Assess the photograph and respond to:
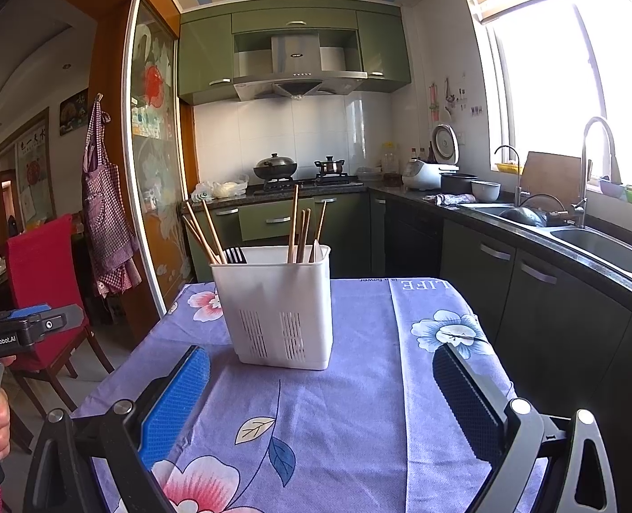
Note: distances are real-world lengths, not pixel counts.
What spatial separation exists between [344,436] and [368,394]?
0.224 feet

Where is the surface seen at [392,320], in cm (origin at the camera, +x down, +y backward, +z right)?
(10.8, -45.0, 13.0)

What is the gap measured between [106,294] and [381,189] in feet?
5.792

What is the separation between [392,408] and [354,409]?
0.147 ft

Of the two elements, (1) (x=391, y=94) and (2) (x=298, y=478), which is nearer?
(2) (x=298, y=478)

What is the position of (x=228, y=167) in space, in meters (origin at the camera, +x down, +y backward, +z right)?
(-0.758, -2.161, -0.735)

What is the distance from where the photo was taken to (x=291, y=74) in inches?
62.75

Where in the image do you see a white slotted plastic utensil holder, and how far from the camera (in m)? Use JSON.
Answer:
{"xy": [281, 309], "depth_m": 0.320}

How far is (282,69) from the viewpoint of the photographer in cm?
169.7

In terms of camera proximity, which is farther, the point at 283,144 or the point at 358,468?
the point at 283,144

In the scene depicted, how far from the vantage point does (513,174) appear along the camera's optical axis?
114.3cm

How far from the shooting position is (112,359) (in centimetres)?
138.1

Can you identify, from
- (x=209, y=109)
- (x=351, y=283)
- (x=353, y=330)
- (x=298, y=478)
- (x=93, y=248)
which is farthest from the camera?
(x=209, y=109)

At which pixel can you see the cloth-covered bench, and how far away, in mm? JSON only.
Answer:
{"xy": [356, 426], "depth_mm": 257}

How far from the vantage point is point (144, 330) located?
53.35 inches

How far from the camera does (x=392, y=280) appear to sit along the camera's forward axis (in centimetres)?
59.5

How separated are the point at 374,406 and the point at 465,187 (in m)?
1.207

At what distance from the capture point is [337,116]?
2.193 m

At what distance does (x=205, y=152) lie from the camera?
2.090m
